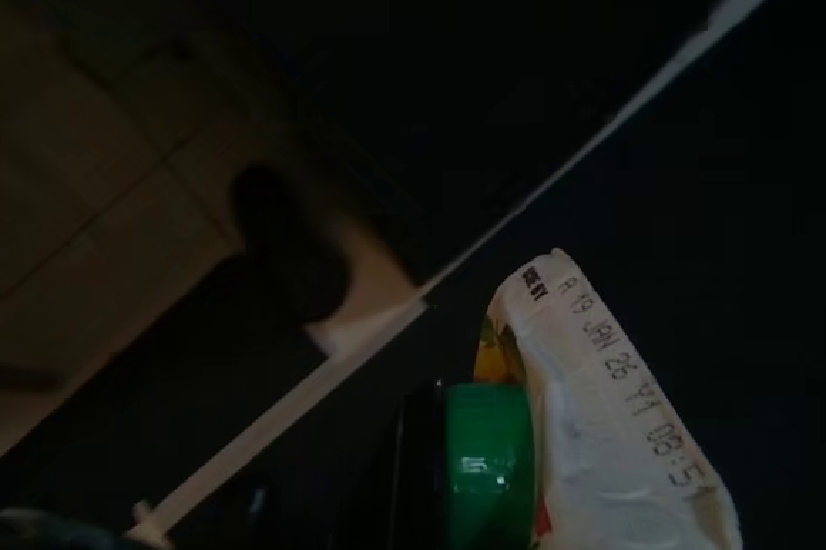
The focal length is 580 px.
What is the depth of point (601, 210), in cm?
66.9
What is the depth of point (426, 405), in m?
0.090
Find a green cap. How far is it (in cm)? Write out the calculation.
Position in the image: (489, 421)
Opposite edges: (447, 477), (534, 477)
Apparent size = 534 - 447 = 87 px
Physical size ~ 1.2 cm
Depth = focal length * physical size / apparent size = 580 * 1.2 / 87 = 8.0 cm
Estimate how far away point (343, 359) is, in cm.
66.3
